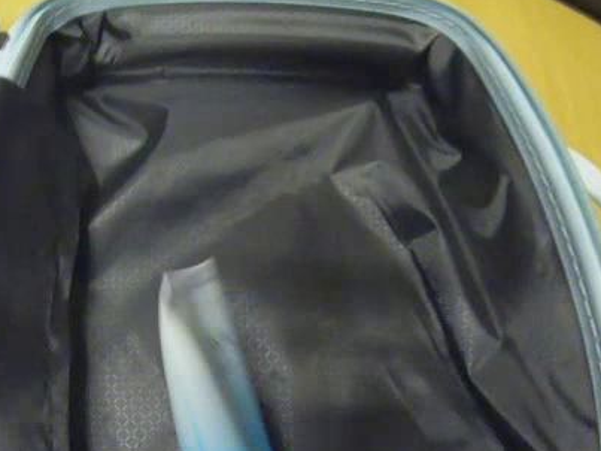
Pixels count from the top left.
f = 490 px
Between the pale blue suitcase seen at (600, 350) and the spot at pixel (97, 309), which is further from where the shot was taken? spot at pixel (97, 309)
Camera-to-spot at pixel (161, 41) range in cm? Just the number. 20.7
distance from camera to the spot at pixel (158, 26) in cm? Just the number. 20.3
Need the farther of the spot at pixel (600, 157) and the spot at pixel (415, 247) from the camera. spot at pixel (600, 157)
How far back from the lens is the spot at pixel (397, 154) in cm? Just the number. 24.0
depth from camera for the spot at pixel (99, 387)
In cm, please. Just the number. 16.5
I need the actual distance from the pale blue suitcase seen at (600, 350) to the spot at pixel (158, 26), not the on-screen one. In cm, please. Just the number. 24.5
